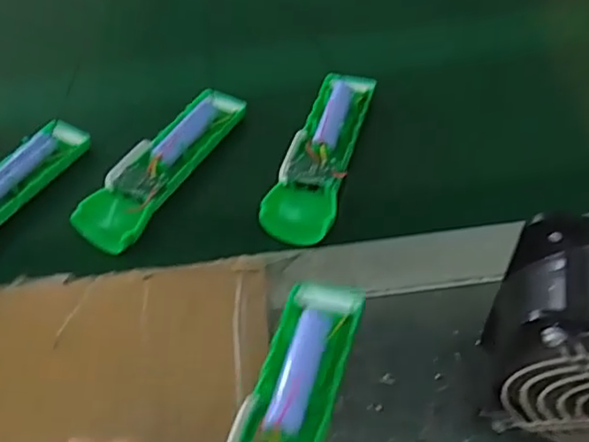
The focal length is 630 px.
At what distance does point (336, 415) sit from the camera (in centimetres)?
37.2

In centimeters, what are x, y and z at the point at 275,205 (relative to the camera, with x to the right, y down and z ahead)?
(-1.3, -1.1, 43.4)

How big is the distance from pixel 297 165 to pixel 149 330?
0.494ft

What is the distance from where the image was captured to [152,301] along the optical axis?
0.41 m

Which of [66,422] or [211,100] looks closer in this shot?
[66,422]

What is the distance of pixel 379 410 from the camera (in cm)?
37.1

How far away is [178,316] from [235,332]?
40 millimetres

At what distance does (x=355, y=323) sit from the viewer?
0.34 metres

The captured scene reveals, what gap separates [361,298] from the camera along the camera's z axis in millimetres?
352

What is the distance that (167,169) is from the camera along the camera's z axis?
454mm

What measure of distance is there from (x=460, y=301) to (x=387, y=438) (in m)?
0.10

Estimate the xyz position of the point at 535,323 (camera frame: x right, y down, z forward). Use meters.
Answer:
(0.095, 0.040, 0.247)

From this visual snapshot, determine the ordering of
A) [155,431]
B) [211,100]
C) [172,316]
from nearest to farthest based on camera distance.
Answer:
1. [155,431]
2. [172,316]
3. [211,100]

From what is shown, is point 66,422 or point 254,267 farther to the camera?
point 254,267

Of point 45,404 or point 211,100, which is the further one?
point 211,100

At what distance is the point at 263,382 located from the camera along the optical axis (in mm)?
324

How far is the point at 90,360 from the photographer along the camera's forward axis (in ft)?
1.29

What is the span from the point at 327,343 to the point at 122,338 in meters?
0.14

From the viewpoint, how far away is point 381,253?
0.42 m

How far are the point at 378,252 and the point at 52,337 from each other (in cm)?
21.7

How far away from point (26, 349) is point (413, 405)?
0.24 m

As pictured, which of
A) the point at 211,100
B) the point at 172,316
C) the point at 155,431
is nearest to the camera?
the point at 155,431

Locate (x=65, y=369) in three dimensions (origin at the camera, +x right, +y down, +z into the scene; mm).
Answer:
(-143, 92, 391)
